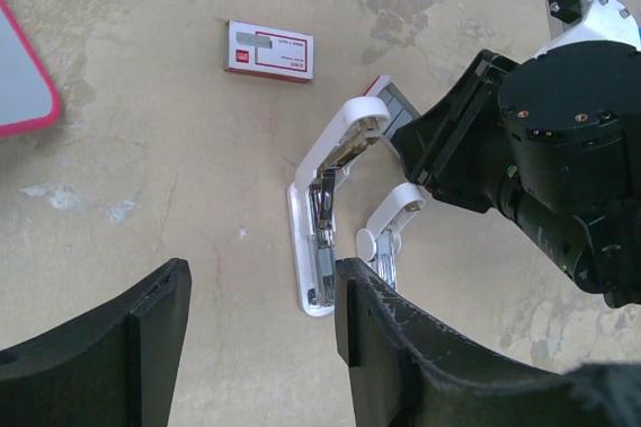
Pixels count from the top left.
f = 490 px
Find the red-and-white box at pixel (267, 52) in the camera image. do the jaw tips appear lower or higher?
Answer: In the camera image, the jaw tips appear lower than the red-and-white box at pixel (267, 52).
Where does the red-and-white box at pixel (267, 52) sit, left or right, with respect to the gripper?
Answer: Confirmed: left.
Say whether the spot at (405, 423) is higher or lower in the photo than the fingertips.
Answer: The spot at (405, 423) is lower in the photo.
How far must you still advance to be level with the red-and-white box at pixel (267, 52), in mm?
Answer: Around 242 mm to go.
